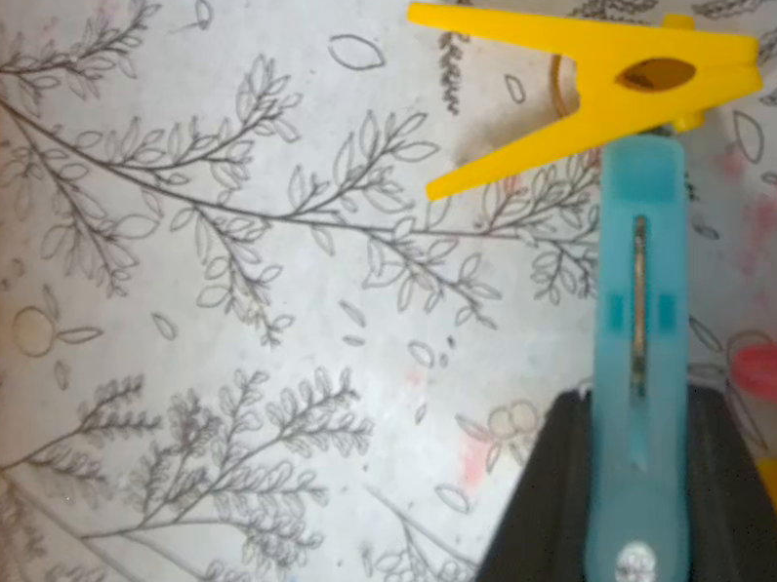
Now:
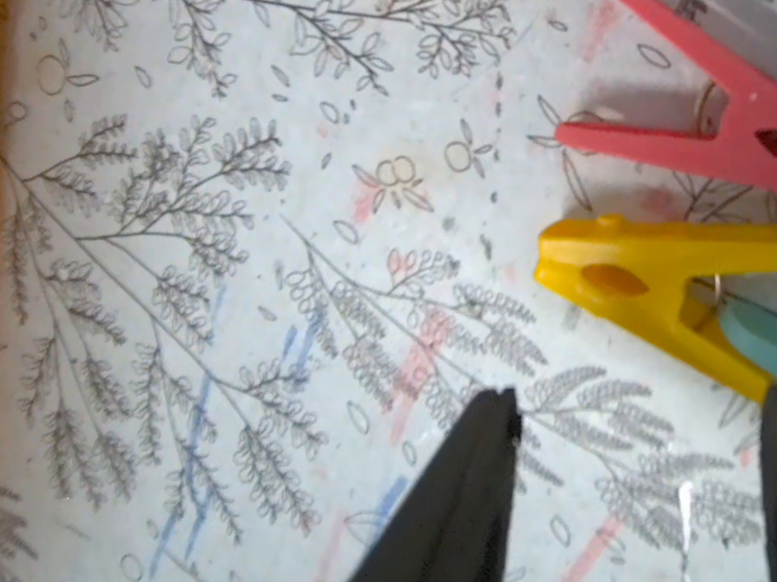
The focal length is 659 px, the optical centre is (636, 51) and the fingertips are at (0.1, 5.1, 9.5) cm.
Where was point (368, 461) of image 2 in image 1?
out of view
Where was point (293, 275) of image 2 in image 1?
[385, 558]
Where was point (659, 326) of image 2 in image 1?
out of view
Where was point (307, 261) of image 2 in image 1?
[404, 539]
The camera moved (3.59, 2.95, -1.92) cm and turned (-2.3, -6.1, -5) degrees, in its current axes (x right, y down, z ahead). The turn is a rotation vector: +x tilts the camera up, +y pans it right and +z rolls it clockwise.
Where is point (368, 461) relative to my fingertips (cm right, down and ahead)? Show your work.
Match in image 1: out of view, so can't triangulate
Depth by eye ≈ 13.9 cm
Right of the camera ≈ -5.7 cm
Down from the camera ≈ 8.1 cm
From the fingertips = (right, down, depth) − fingertips = (-5.7, 8.1, 13.9) − (0.1, 5.1, 9.5) = (-5.8, 3.0, 4.4) cm
Is that point where the fingertips would close? no
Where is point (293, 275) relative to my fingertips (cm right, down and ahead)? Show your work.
Match in image 1: (385, 558)
Lens distortion: small
With the camera's turn undone = (385, 558) rotated by (2.3, 6.1, 5) degrees = (429, 481)
Disparity in y = 481 − 275 = 206 px
Pixels from centre = 481 − 51 = 430 px
Depth = (focal length × move down − pixels from centre × move ahead) / disparity = (659 × 2.95 − 430 × (-1.92)) / 206 = (1944.05 − (-825.6)) / 206 = 2769.65 / 206 = 13.4 cm
Right of the camera ≈ -7.0 cm
Down from the camera ≈ 4.3 cm
From the fingertips = (right, down, depth) − fingertips = (-7.0, 4.3, 13.4) − (0.1, 5.1, 9.5) = (-7.1, -0.8, 3.9) cm
Is that point where the fingertips would close? no
